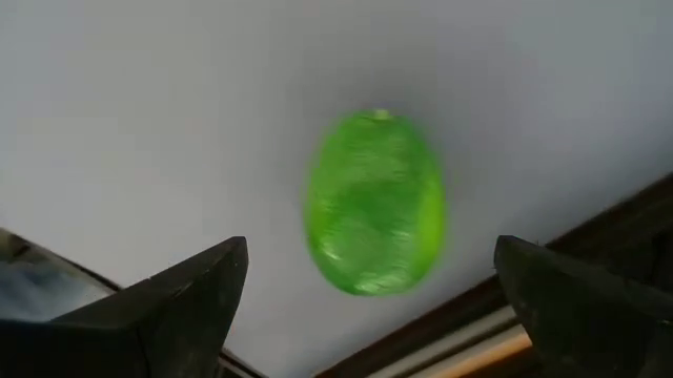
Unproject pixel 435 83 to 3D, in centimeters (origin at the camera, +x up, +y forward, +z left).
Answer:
(3.6, 11.5, -3.3)

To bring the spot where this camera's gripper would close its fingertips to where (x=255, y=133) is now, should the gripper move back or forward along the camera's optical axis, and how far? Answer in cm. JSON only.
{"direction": "forward", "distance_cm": 2.5}

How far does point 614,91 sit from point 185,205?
172 millimetres

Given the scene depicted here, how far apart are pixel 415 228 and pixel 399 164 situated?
1.9 cm

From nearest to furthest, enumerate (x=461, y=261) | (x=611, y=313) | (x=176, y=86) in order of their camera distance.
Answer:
1. (x=611, y=313)
2. (x=176, y=86)
3. (x=461, y=261)

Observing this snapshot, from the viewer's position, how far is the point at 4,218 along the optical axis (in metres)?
0.177

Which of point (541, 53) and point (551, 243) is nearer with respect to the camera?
point (541, 53)

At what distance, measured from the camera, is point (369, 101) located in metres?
0.121

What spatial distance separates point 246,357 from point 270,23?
0.636 feet

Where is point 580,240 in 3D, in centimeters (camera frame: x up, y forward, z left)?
(-2.0, 13.4, -9.7)

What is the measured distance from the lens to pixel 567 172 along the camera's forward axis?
0.408 ft

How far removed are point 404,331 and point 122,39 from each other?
0.181 metres

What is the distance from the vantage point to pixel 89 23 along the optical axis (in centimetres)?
12.0

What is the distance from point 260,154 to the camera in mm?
138

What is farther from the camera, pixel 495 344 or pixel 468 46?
pixel 495 344

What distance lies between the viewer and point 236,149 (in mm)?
139

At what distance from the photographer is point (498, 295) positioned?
5.83 inches

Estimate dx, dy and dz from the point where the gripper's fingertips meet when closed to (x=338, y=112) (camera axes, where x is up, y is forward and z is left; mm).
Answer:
(47, 16, 10)

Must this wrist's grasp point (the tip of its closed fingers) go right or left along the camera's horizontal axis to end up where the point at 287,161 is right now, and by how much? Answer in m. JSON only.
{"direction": "left", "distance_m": 0.031}

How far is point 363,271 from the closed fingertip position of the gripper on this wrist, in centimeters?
0.8

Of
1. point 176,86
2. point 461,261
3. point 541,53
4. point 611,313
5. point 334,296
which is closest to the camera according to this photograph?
point 611,313

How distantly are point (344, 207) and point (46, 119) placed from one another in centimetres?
13.8

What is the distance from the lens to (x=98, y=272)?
19.1 centimetres

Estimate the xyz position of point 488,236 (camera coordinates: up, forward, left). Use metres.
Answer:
(-0.020, 0.144, -0.064)

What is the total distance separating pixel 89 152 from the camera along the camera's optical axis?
14.9 cm

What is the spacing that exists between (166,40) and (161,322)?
100 mm

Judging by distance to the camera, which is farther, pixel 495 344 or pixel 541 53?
pixel 495 344
